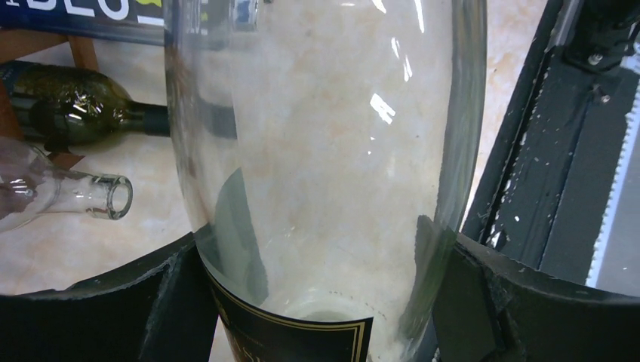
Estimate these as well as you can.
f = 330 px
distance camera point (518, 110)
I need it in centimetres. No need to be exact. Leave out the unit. 40
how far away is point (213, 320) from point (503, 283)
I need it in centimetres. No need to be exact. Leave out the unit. 10
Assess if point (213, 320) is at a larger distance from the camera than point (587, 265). No.
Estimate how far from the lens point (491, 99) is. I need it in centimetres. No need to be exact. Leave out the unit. 40
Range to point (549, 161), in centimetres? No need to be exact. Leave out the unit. 39
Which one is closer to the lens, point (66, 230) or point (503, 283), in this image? point (503, 283)
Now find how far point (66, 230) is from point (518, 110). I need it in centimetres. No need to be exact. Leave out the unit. 54
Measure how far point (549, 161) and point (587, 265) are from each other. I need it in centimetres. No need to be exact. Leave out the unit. 12
